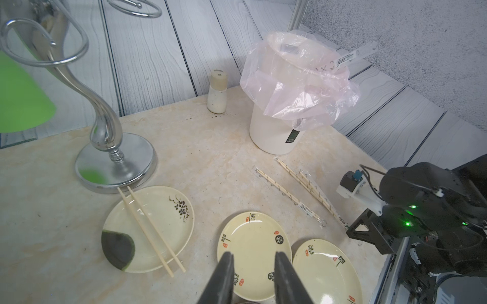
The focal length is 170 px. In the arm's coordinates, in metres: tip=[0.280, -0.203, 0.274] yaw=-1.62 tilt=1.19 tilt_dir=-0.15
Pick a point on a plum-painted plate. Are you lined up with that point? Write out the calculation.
Plum-painted plate: at (168, 210)
Going straight down, the gripper lands at: (214, 297)
Offset right in the image ≈ -0.111 m
Offset up in the image ≈ 0.131 m
Image right, in the arm's axes = (cos(yaw), sin(yaw)) = (cos(-1.62), sin(-1.62)) = (-0.049, -0.999)
Image up, in the arm's axes = (-sin(yaw), cos(yaw)) = (0.999, -0.049)
Move = offset right · image right + offset up · image up = -0.111 · (-0.049, -0.999) + 0.131 · (0.999, -0.049) = (0.136, 0.104) m
Target = tip + move = (0.280, -0.203) + (0.136, 0.104) = (0.416, -0.099) m
Distance to move = √(0.136² + 0.104²) = 0.171 m
Lined up (within 0.02 m)? 0.171 ≥ 0.02, so no
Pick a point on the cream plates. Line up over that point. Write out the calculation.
Cream plates: at (252, 237)
Going straight down, the gripper lands at: (214, 297)
Offset right in the image ≈ 0.068 m
Offset up in the image ≈ 0.096 m
Image right, in the arm's axes = (cos(yaw), sin(yaw)) = (cos(-1.62), sin(-1.62)) = (-0.049, -0.999)
Image up, in the arm's axes = (-sin(yaw), cos(yaw)) = (0.999, -0.049)
Move = offset right · image right + offset up · image up = 0.068 · (-0.049, -0.999) + 0.096 · (0.999, -0.049) = (0.093, -0.073) m
Target = tip + move = (0.280, -0.203) + (0.093, -0.073) = (0.373, -0.276) m
Distance to move = √(0.093² + (-0.073)²) = 0.118 m
Already lined up (within 0.02 m)? 0.118 ≥ 0.02, so no
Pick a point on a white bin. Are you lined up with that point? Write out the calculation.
White bin: at (271, 131)
Going straight down, the gripper lands at: (214, 297)
Offset right in the image ≈ 0.101 m
Offset up in the image ≈ 0.322 m
Image right, in the arm's axes = (cos(yaw), sin(yaw)) = (cos(-1.62), sin(-1.62)) = (-0.049, -0.999)
Image up, in the arm's axes = (-sin(yaw), cos(yaw)) = (0.999, -0.049)
Move = offset right · image right + offset up · image up = 0.101 · (-0.049, -0.999) + 0.322 · (0.999, -0.049) = (0.317, -0.117) m
Target = tip + move = (0.280, -0.203) + (0.317, -0.117) = (0.597, -0.320) m
Distance to move = √(0.317² + (-0.117)²) = 0.338 m
Lined up (within 0.02 m)? 0.338 ≥ 0.02, so no
